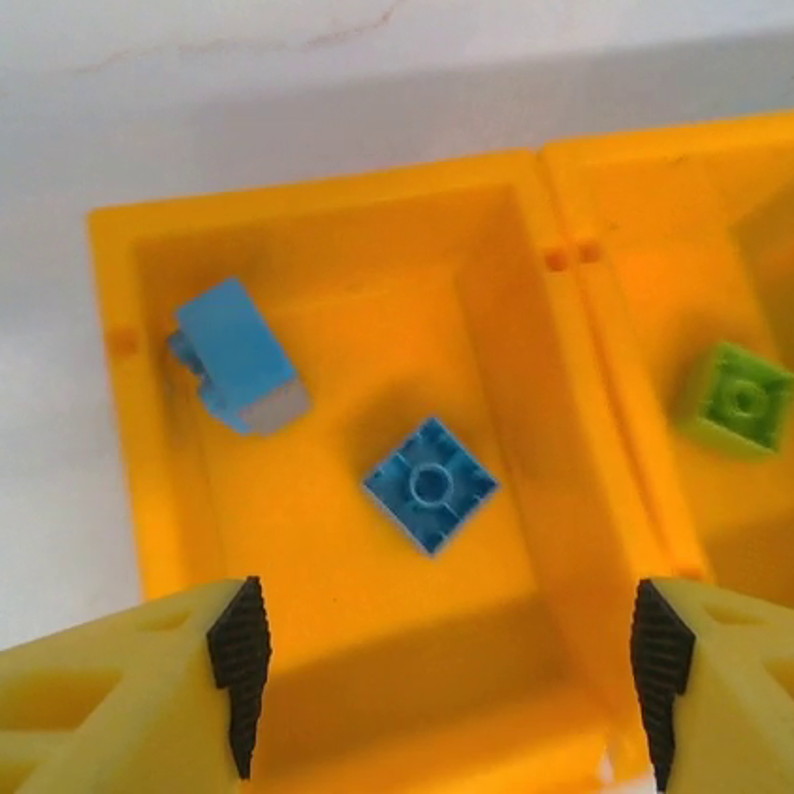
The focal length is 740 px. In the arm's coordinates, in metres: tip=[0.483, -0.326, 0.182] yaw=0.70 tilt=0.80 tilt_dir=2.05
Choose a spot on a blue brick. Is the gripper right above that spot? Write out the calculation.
Blue brick: pixel (428, 484)
Spot straight below the gripper: (344, 601)
Gap right in the picture ~ 0.023 m
Gap up in the picture ~ 0.035 m
Picture right, in the arm's axes = (cos(yaw), sin(yaw)) = (cos(0.70), sin(0.70)) = (0.765, 0.644)
Picture up, in the arm's axes = (-sin(yaw), cos(yaw)) = (-0.644, 0.765)
Move = gap right * picture right + gap up * picture up = 0.023 * (0.765, 0.644) + 0.035 * (-0.644, 0.765) = (-0.005, 0.042) m
Goal = tip + move = (0.483, -0.326) + (-0.005, 0.042) = (0.478, -0.284) m
Distance to move = sqrt((-0.005)**2 + 0.042**2) = 0.042 m
Lined up (within 0.02 m)? 0.042 >= 0.02, so no
